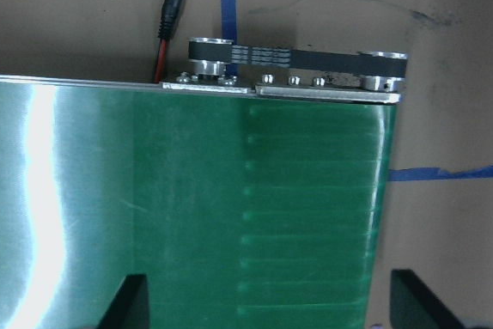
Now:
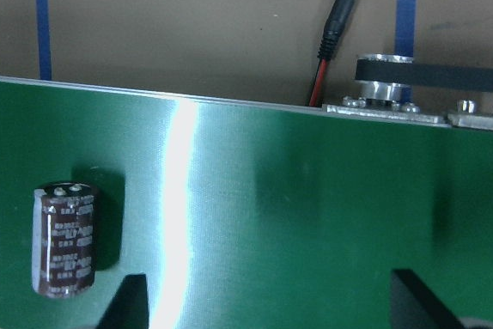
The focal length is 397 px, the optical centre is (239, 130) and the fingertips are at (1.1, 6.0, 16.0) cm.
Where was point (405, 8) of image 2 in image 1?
out of view
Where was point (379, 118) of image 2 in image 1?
[203, 91]
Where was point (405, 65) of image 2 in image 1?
[226, 46]
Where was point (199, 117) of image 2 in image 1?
[55, 99]
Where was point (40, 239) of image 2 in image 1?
out of view
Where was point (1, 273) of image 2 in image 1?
out of view
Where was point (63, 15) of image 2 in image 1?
out of view
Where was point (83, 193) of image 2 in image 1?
out of view
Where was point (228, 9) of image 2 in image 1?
out of view
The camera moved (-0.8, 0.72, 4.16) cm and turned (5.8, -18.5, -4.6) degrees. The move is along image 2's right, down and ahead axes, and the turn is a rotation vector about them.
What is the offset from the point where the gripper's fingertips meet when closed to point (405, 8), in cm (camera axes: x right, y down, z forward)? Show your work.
In image 1: out of view, so can't triangulate
Depth by eye ≈ 22.3 cm
Right of the camera = (x - centre x) * depth / focal length = (405 - 239) * 22.3 / 397 = 9.3 cm
Down from the camera = (y - centre y) * depth / focal length = (8 - 130) * 22.3 / 397 = -6.9 cm
Offset = (right, down, depth) - fingertips = (9.3, -6.9, 22.3) - (1.1, 6.0, 16.0) = (8.2, -12.9, 6.3) cm
Between the fingers? no
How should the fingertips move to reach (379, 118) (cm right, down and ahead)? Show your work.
In image 1: (203, 91)
Lens distortion: small
With the camera's turn undone = (203, 91) rotated by (-5.8, 18.5, 4.6) degrees = (335, 134)
Shift in x = 335 - 379 = -44 px
Pixels from centre = 335 - 239 = 96 px
Depth = (focal length * move right - pixels from centre * move ahead) / shift = (397 * (-0.8) - 96 * 4.16) / (-44) = (-317.6 - 399.36) / (-44) = -716.96 / (-44) = 16.3 cm
Right of the camera = (x - centre x) * depth / focal length = (379 - 239) * 16.3 / 397 = 5.7 cm
Down from the camera = (y - centre y) * depth / focal length = (118 - 130) * 16.3 / 397 = -0.5 cm
Offset = (right, down, depth) - fingertips = (5.7, -0.5, 16.3) - (1.1, 6.0, 16.0) = (4.6, -6.5, 0.3) cm
Between the fingers? no
